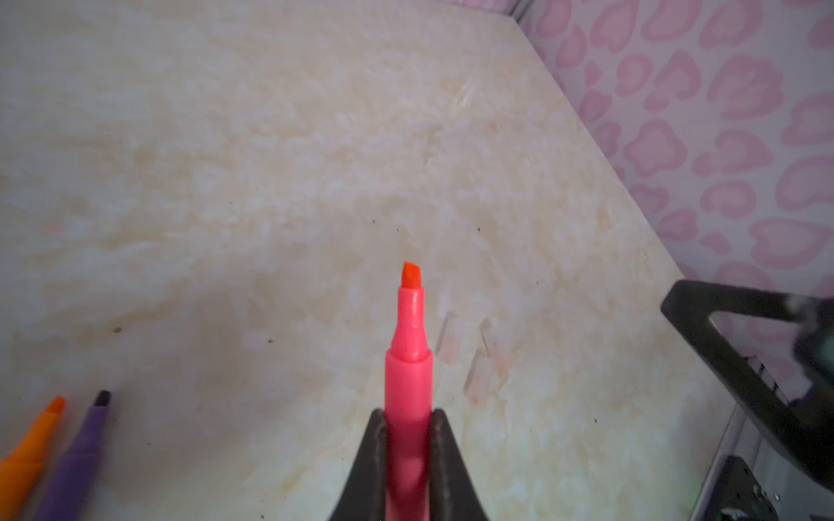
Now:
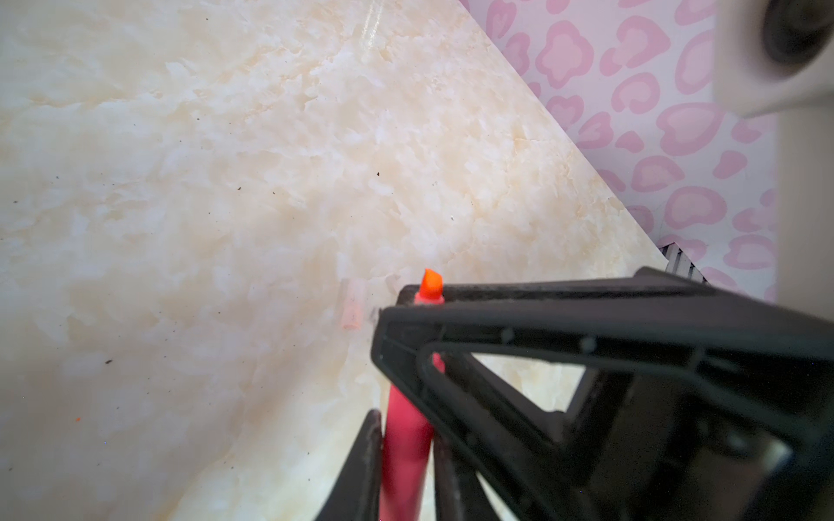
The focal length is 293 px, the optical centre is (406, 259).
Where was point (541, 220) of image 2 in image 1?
[618, 301]
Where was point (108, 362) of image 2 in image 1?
[270, 342]
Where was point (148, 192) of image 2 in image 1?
[312, 211]
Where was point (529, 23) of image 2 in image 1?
[622, 115]
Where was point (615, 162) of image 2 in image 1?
[696, 258]
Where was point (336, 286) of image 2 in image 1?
[437, 322]
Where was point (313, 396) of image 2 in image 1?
hidden
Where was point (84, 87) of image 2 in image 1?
[281, 124]
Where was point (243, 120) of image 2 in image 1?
[382, 166]
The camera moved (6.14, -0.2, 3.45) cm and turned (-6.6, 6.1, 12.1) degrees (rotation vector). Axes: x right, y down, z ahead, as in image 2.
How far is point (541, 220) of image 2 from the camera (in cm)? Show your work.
In image 1: (618, 301)
Lens distortion: small
With the camera's turn undone = (618, 301) rotated by (6.6, -6.1, -12.1) degrees = (574, 227)
Disparity in x = 574 - 541 = 33 px
Pixels from centre = 574 - 406 = 168 px
Depth = (focal length × move right - pixels from centre × move ahead) / disparity = (293 × 6.14 - 168 × 3.45) / 33 = (1799.02 - 579.6) / 33 = 1219.42 / 33 = 37.0 cm
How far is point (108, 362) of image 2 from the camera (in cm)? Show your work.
In image 1: (270, 342)
Lens distortion: small
With the camera's turn undone = (270, 342) rotated by (6.6, -6.1, -12.1) degrees = (253, 340)
Disparity in x = 253 - 108 = 145 px
Pixels from centre = 253 - 406 = -153 px
Depth = (focal length × move right - pixels from centre × move ahead) / disparity = (293 × 6.14 - (-153) × 3.45) / 145 = (1799.02 - (-527.85)) / 145 = 2326.87 / 145 = 16.0 cm
